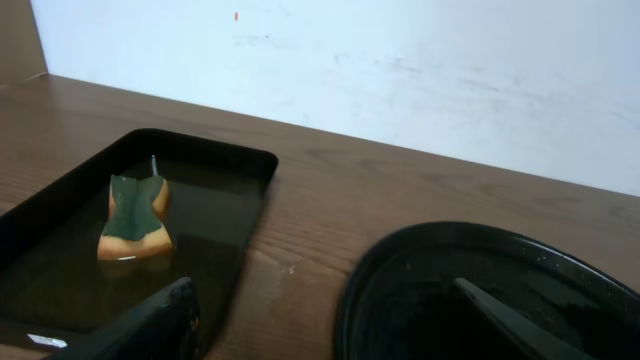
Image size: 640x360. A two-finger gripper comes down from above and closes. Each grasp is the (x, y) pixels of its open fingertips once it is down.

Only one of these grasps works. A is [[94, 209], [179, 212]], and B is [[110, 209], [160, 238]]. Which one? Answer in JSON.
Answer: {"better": "A", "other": "too_narrow"}

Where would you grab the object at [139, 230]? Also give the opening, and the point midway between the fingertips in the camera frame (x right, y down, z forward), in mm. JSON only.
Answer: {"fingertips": [[96, 225], [171, 220]], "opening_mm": 64, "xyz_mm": [-182, 41, 313]}

